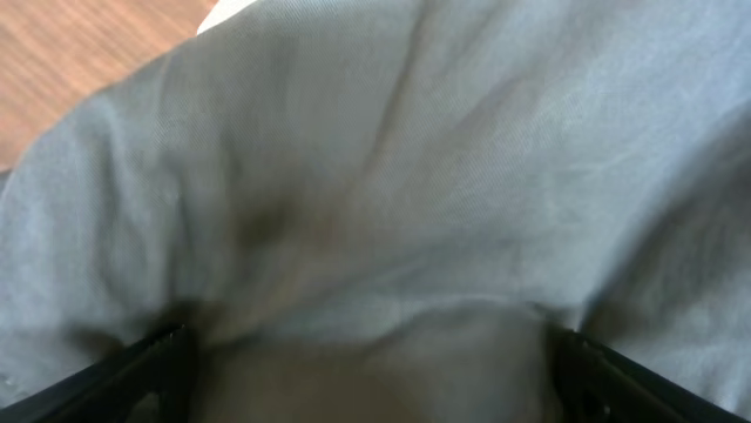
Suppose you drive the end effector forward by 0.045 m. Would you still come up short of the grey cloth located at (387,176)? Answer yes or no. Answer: no
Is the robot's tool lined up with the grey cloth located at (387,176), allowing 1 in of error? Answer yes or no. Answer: no
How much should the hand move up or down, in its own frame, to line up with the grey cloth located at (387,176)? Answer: up by 0.038 m
